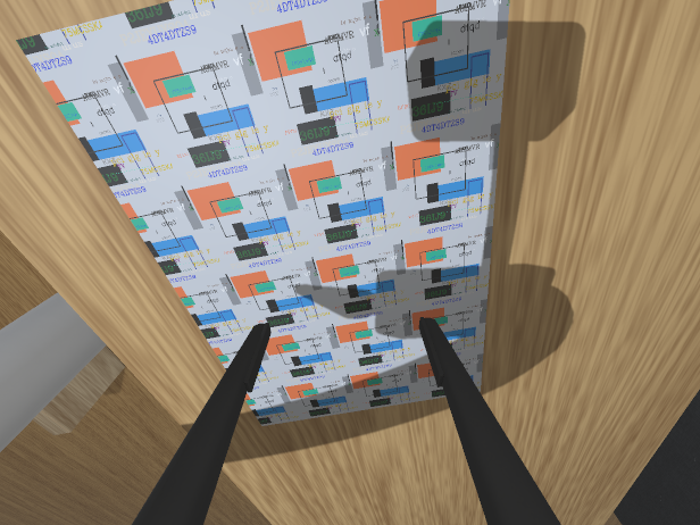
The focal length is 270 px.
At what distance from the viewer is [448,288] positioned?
7.44 inches

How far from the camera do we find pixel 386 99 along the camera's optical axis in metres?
0.132

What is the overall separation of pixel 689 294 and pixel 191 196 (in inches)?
13.88

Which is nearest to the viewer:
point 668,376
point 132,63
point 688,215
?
point 132,63

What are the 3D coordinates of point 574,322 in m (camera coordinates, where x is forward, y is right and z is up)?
(0.210, 0.176, -0.047)

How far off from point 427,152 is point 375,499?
0.424 meters

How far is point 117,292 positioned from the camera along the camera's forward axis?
0.593 ft

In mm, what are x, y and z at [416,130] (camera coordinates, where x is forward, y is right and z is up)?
(139, 34, 68)

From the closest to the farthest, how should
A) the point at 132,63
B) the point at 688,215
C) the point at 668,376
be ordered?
the point at 132,63, the point at 688,215, the point at 668,376

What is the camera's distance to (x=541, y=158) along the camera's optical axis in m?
0.148

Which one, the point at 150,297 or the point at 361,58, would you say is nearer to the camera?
the point at 361,58

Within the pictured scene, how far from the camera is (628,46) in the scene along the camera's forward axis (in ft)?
0.411

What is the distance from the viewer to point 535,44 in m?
0.124

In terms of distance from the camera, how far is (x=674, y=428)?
483mm

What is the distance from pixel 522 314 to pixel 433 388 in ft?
0.330

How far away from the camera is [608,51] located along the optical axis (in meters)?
0.126

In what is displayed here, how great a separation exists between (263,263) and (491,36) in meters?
0.165

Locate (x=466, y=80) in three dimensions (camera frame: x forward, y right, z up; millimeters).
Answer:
(129, 56, 87)

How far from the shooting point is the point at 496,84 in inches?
5.14

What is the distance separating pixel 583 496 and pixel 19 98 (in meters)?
0.675

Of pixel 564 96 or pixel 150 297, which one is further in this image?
pixel 150 297

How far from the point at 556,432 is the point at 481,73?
35.6 cm
